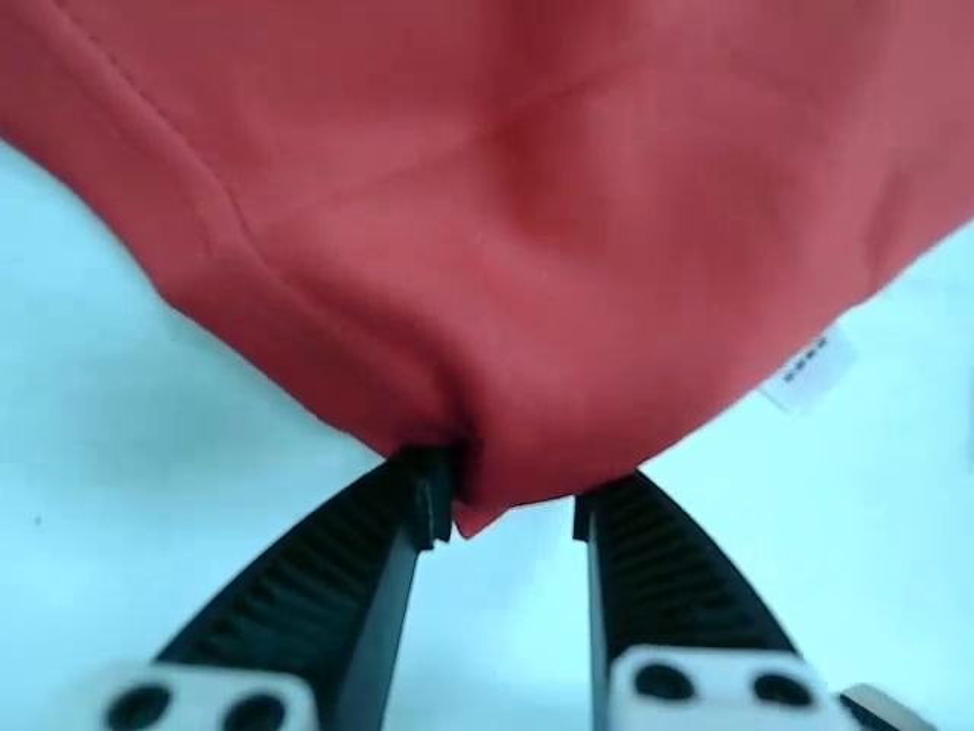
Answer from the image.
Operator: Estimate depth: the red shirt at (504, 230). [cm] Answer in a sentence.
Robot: The depth of the red shirt at (504, 230) is 12.3 cm.
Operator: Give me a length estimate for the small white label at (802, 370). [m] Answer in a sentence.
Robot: The overall length of the small white label at (802, 370) works out to 0.017 m.
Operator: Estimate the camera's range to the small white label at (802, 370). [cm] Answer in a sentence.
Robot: Relative to the camera, the small white label at (802, 370) sits at a depth of 13.0 cm.
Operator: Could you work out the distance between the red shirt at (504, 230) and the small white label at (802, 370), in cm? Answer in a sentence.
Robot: The 3D distance between the red shirt at (504, 230) and the small white label at (802, 370) comes to 6.2 cm.
